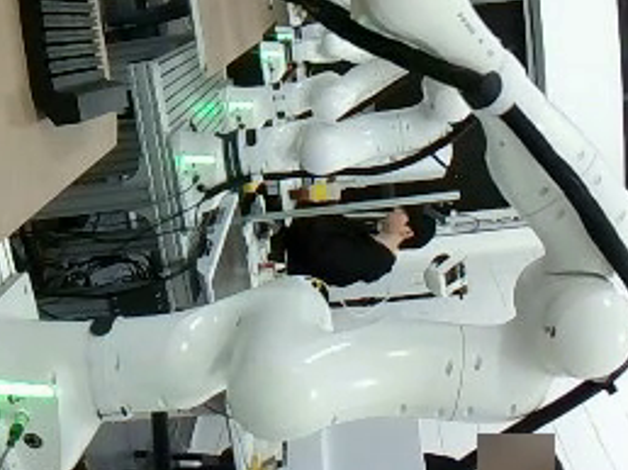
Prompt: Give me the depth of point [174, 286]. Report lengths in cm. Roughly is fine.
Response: 205 cm

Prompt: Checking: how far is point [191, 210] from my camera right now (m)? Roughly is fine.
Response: 2.02 m

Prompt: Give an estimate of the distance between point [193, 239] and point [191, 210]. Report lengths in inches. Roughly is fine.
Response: 3 in

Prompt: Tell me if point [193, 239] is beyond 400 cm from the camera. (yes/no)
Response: no

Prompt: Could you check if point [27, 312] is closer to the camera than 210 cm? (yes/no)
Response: yes

